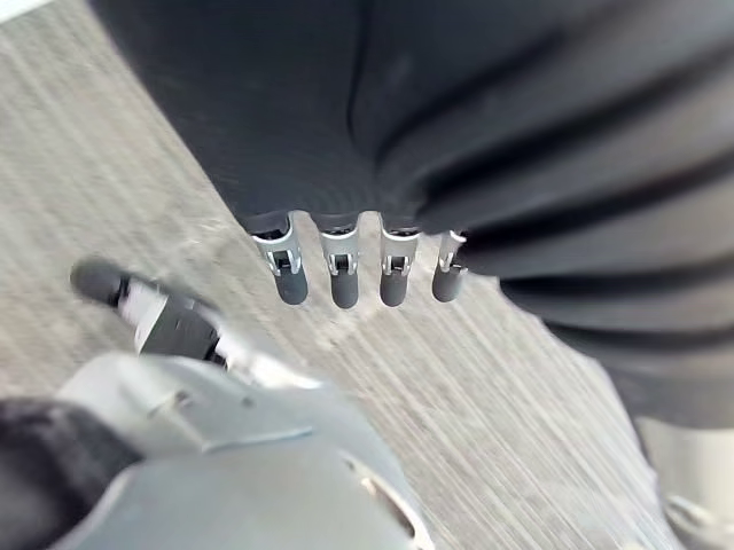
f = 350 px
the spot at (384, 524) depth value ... 12.6 centimetres
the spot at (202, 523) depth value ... 8.8 centimetres
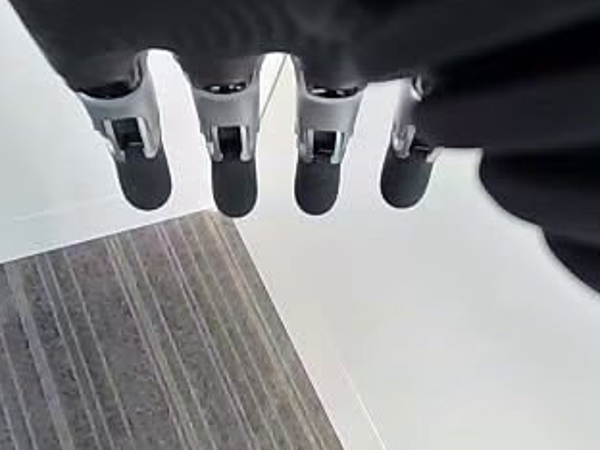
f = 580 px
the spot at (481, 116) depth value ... 7.0 centimetres
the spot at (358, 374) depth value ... 64.2 centimetres
